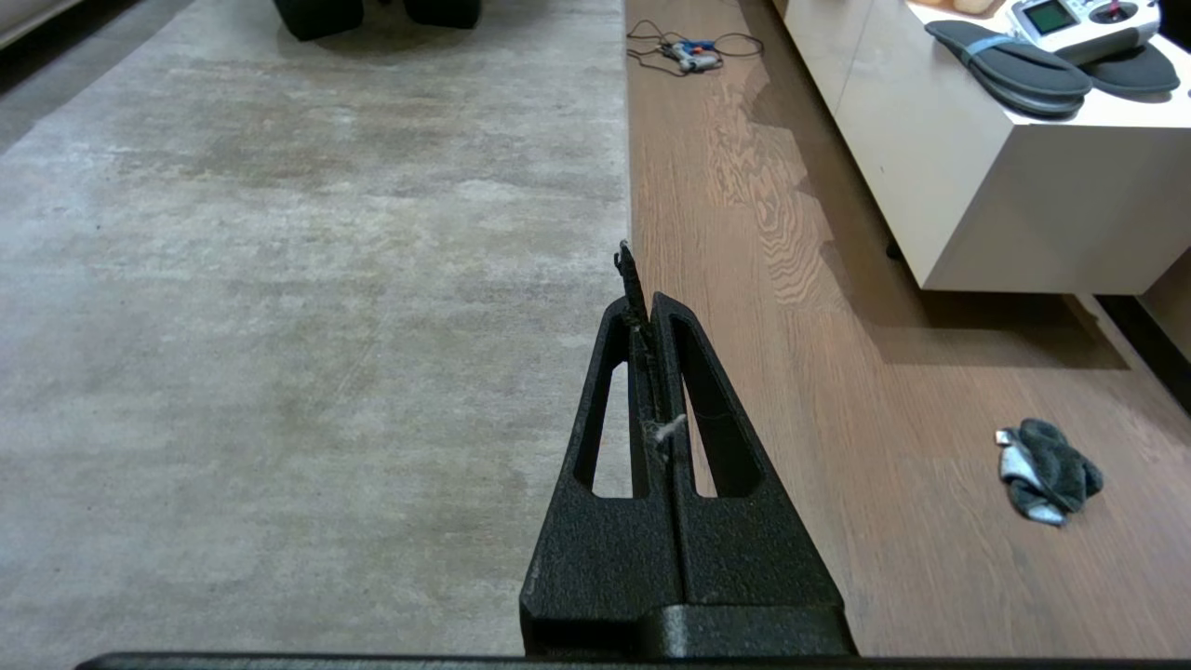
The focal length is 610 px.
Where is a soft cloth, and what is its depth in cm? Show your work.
Position in the image: (1052, 477)
Opposite edges: (1011, 499), (1067, 442)
Apparent span = √((1067 - 1011)² + (499 - 442)²) = 80 px
Actual span ≈ 11.0 cm
Depth = focal length × actual span / apparent span = 610 × 11.0 / 80 = 83.9 cm
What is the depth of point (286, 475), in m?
0.850
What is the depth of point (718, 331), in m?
1.055
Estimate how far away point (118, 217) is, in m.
1.215
